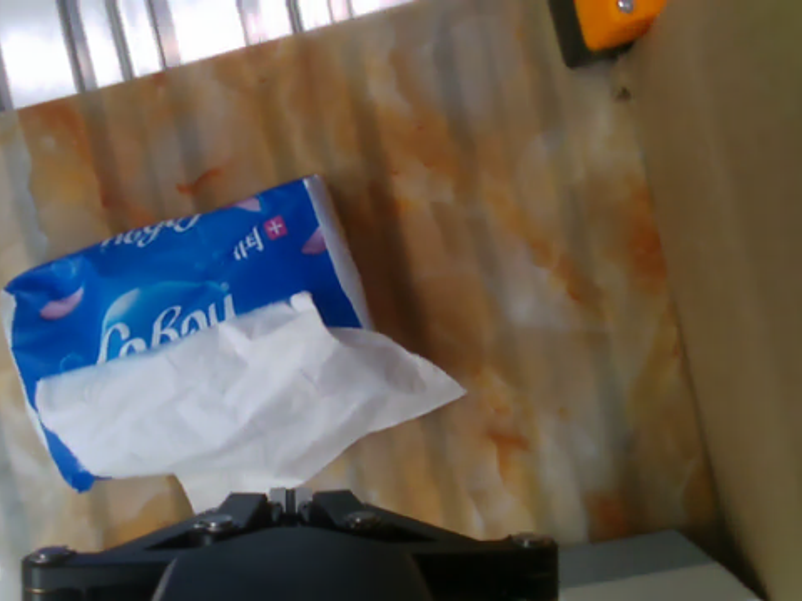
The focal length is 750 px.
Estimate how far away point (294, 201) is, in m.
0.299
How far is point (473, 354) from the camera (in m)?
0.341
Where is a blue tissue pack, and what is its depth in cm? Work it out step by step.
Position in the image: (182, 274)
Opposite edges: (25, 392), (353, 264)
Apparent size = √((353 − 25)² + (392 − 264)²) = 352 px
Real size ≈ 14.1 cm
Distance from the camera = focal length × real size ÷ apparent size = 750 × 14.1 ÷ 352 = 30.0 cm
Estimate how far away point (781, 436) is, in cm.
22.7
